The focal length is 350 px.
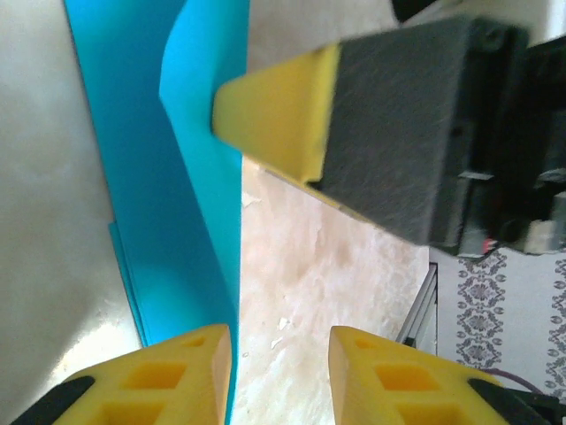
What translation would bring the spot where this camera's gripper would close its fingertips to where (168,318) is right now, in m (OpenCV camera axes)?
(-0.036, -0.001, 0.017)

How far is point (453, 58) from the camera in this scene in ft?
0.276

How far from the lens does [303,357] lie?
0.673 ft

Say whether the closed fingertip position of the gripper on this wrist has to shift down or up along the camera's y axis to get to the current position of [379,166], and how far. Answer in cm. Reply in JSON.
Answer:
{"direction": "up", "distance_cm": 4.6}

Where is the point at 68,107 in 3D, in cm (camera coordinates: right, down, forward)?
(-5.4, -2.8, 8.9)

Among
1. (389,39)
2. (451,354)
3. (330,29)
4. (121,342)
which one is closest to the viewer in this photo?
(389,39)

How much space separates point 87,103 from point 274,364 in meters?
0.145

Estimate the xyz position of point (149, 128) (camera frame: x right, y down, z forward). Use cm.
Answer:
(-3.6, -2.4, 9.7)

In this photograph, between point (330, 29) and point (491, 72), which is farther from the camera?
point (330, 29)

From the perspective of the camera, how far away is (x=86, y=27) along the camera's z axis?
0.089 meters

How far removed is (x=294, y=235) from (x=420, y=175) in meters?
0.107

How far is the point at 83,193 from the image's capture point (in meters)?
0.094

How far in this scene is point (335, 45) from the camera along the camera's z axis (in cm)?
8.1

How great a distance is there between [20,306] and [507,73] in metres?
0.138

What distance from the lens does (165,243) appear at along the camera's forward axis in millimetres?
106

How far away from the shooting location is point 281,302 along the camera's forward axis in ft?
0.597

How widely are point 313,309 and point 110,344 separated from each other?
0.133 meters

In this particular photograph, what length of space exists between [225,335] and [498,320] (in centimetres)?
64.7

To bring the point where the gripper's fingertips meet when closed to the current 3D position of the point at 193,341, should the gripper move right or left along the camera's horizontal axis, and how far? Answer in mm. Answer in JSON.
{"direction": "left", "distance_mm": 21}

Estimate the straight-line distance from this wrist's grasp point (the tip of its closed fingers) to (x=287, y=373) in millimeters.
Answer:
110

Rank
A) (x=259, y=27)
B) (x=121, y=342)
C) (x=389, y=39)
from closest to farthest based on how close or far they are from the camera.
1. (x=389, y=39)
2. (x=121, y=342)
3. (x=259, y=27)

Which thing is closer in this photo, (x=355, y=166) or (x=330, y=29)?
(x=355, y=166)

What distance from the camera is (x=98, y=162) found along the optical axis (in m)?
0.097

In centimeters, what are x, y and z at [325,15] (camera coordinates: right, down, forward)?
(3.0, -12.3, 21.2)

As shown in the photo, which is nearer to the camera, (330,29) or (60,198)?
(60,198)

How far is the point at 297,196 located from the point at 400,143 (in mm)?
107

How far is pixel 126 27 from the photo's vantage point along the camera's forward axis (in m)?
0.093
